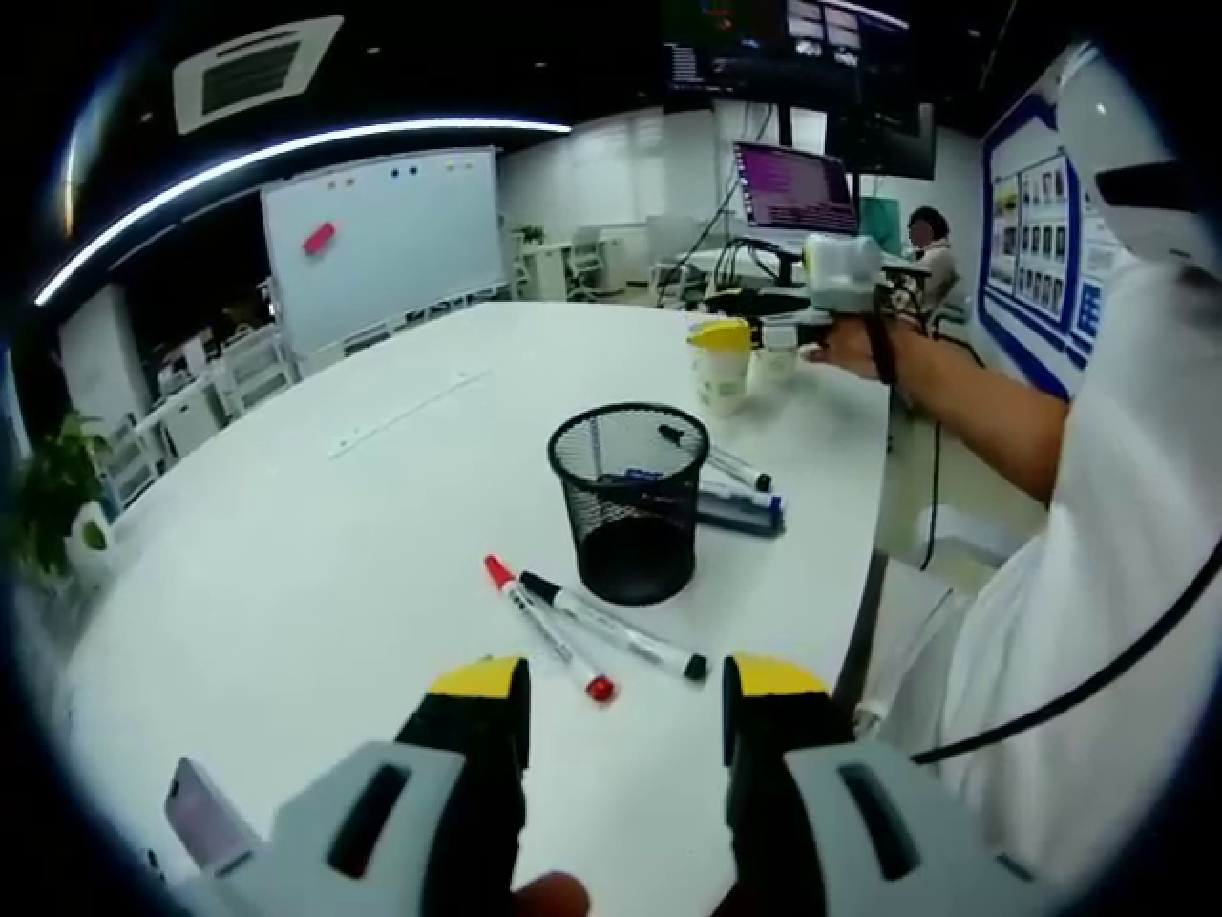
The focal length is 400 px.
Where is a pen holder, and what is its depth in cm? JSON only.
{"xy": [617, 495], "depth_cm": 19.2}
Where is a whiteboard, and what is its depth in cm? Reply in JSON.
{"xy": [413, 243], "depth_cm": 110.7}
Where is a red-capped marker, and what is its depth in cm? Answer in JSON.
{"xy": [600, 688], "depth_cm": 18.9}
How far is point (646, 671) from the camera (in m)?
0.207
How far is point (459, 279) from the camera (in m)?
1.311
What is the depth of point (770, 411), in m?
0.446
